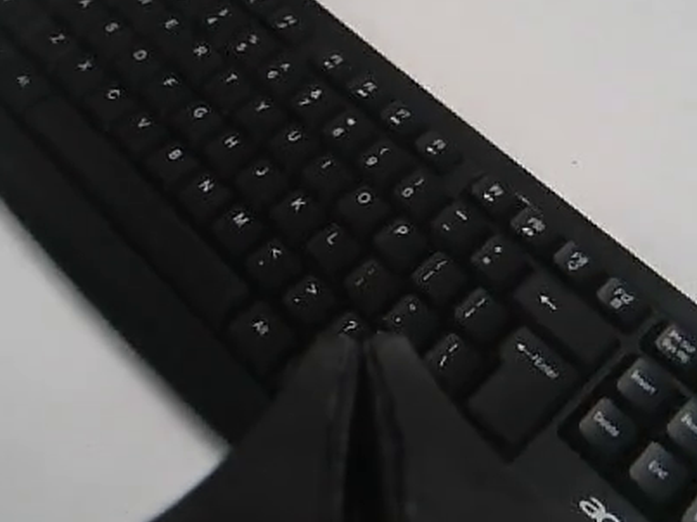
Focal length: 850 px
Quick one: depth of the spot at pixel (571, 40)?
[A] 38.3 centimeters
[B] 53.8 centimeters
[A] 38.3 centimeters
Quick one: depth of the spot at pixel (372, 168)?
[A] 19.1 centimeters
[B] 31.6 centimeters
[B] 31.6 centimeters
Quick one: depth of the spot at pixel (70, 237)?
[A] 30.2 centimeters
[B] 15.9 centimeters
[A] 30.2 centimeters
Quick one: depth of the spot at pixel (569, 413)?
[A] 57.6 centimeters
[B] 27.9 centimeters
[B] 27.9 centimeters
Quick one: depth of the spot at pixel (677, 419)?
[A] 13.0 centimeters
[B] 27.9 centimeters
[B] 27.9 centimeters
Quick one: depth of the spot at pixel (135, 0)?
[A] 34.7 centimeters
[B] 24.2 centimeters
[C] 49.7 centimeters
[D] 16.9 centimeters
[A] 34.7 centimeters
